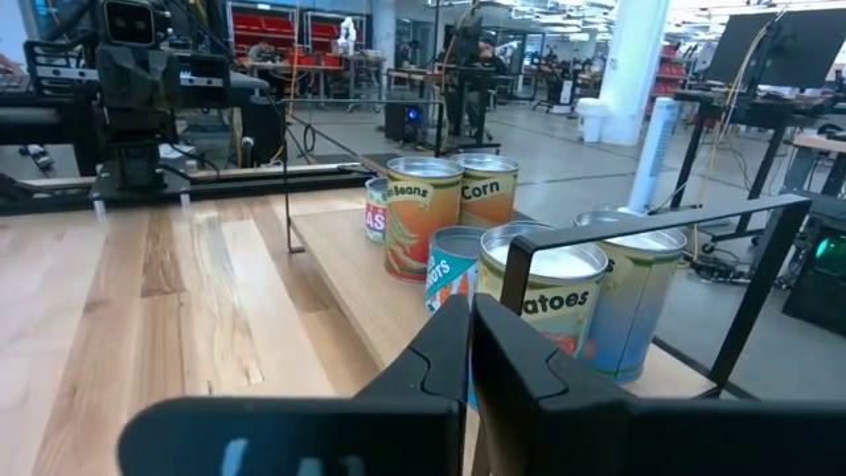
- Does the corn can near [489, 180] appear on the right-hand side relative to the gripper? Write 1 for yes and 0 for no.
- 1
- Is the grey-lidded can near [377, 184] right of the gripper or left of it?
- Left
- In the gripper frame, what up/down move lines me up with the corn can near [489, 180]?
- 2.7 cm down
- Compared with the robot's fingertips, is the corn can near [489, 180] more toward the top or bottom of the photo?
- Top
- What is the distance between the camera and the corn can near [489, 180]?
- About 37.7 cm
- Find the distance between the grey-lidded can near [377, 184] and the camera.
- About 47.7 cm
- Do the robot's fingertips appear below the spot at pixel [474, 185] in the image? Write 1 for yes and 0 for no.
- 1
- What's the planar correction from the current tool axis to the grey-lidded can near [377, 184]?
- 6.8 cm left, then 5.3 cm down
